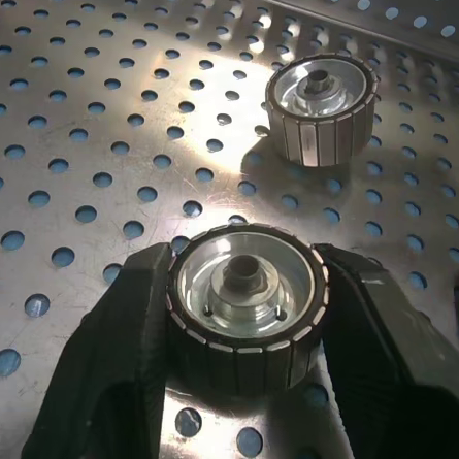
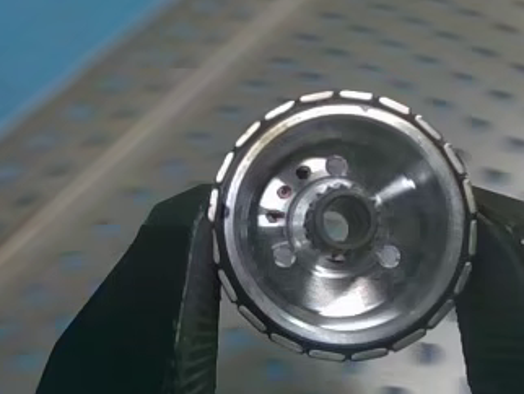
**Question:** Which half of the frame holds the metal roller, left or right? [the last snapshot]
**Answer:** right

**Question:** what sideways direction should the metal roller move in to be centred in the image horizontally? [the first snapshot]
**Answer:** left

